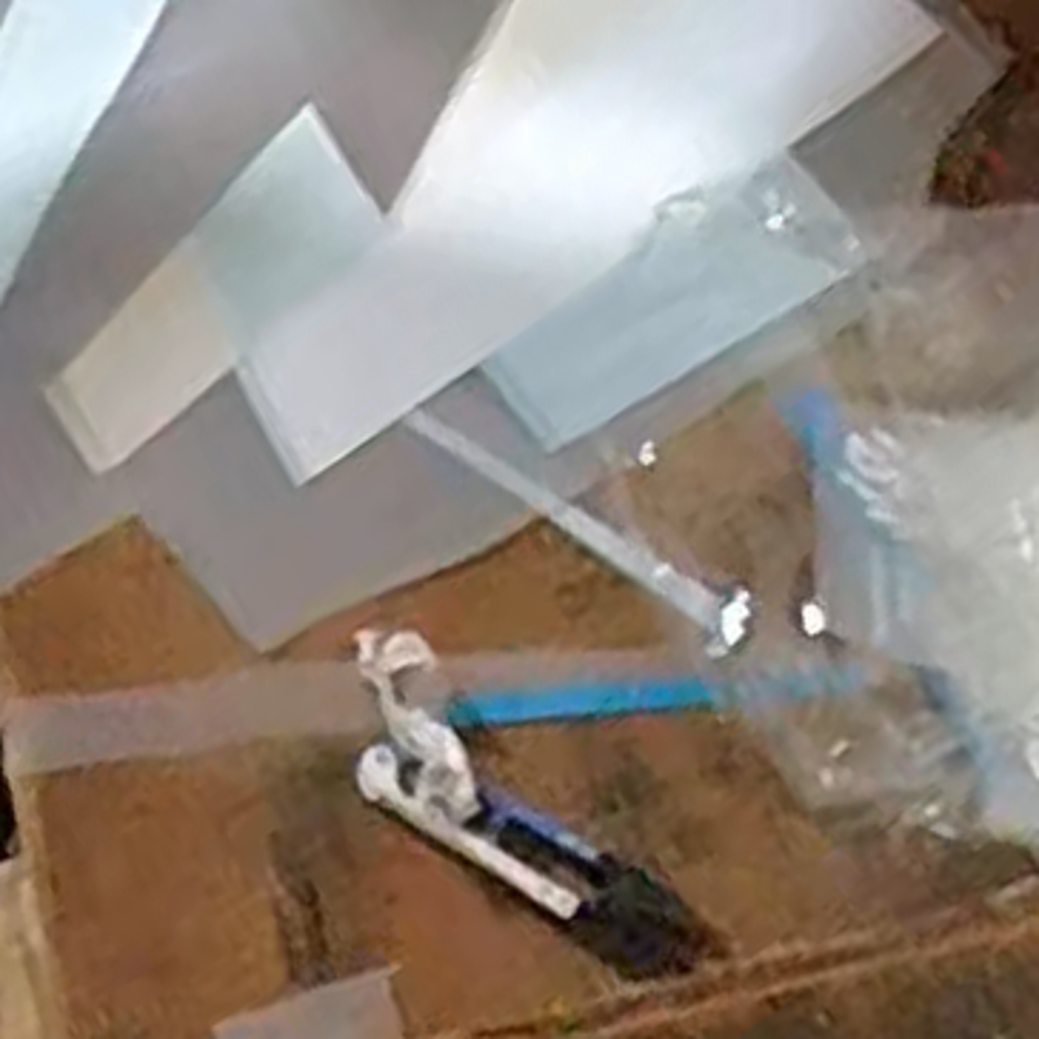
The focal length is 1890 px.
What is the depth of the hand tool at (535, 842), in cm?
60.5
